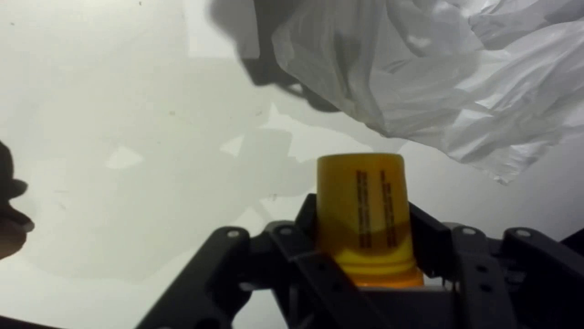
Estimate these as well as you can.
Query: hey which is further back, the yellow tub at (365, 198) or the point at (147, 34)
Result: the point at (147, 34)
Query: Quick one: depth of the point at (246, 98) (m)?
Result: ~0.245 m
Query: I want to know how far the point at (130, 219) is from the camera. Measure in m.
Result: ~0.299 m
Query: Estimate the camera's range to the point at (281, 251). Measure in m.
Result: ~0.110 m
